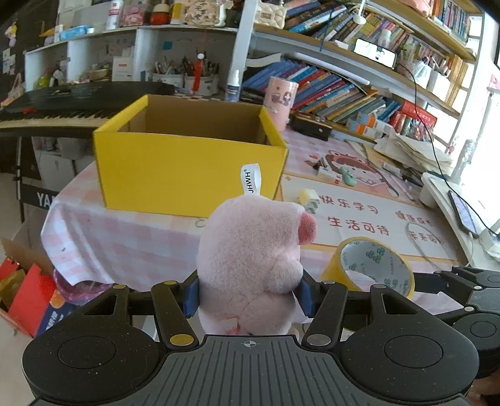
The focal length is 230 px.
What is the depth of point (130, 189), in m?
0.277
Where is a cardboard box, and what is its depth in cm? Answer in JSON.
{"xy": [152, 169], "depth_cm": 26.2}
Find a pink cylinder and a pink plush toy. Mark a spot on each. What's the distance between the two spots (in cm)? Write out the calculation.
Pink cylinder: at (280, 93), depth ≈ 59.9 cm
Pink plush toy: at (249, 253), depth ≈ 11.8 cm
Offset in the image plane ≈ 37.5 cm
Depth offset = 59.9 - 11.8 = 48.1 cm
Straight-line distance = √(offset in the image plane² + depth offset²) = √(37.5² + 48.1²) = 61.0 cm
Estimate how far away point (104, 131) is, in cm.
24.0
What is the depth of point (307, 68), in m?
0.711
